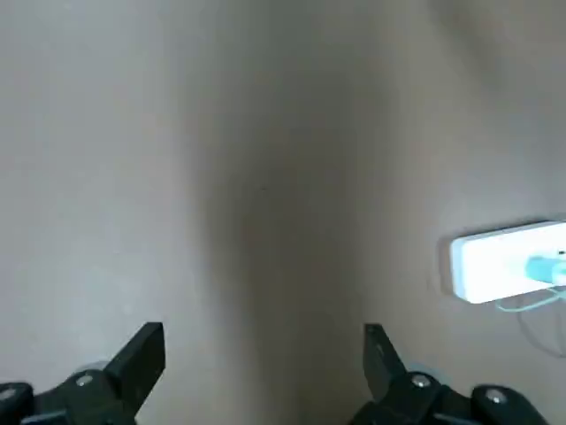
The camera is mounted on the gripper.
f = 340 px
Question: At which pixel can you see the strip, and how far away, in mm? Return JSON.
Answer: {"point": [508, 262], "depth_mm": 463}

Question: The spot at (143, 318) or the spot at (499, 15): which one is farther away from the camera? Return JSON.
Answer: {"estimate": "spot at (499, 15)"}

